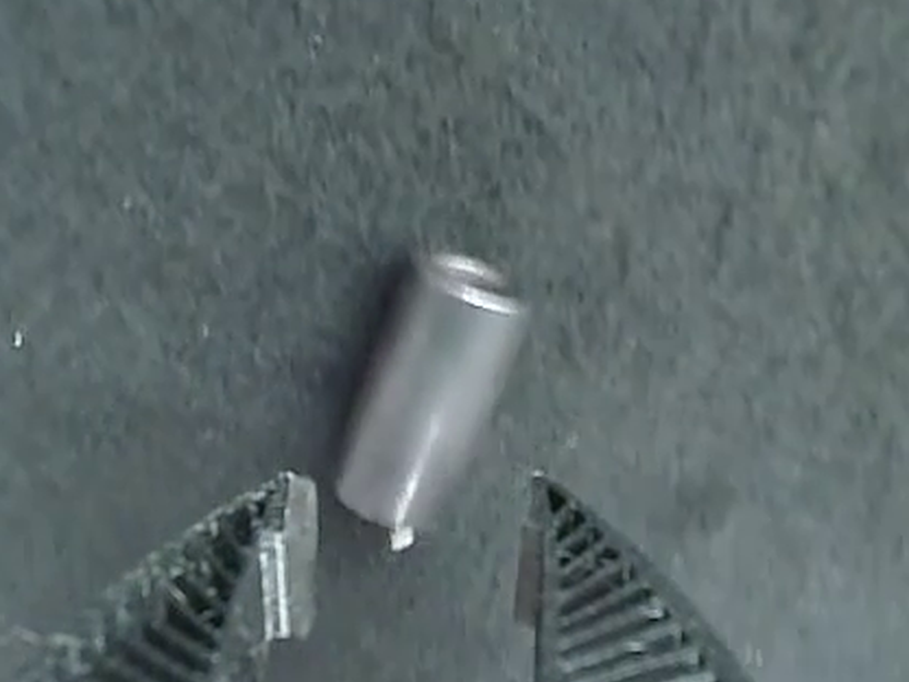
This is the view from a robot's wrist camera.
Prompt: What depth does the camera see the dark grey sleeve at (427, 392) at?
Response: 14 cm.

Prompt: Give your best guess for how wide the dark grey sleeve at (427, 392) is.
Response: 2 cm.

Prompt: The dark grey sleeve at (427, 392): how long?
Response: 4 cm.

